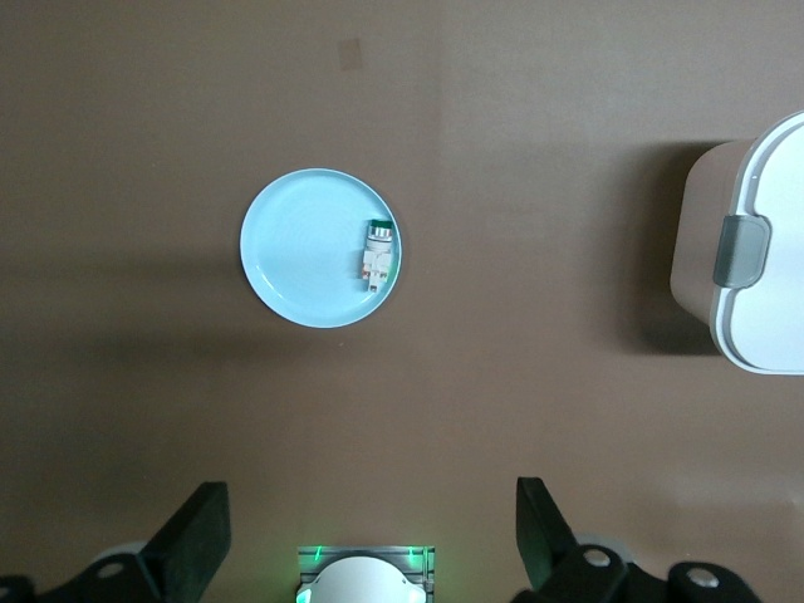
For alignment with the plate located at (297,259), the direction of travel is left.
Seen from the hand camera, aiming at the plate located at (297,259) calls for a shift up.
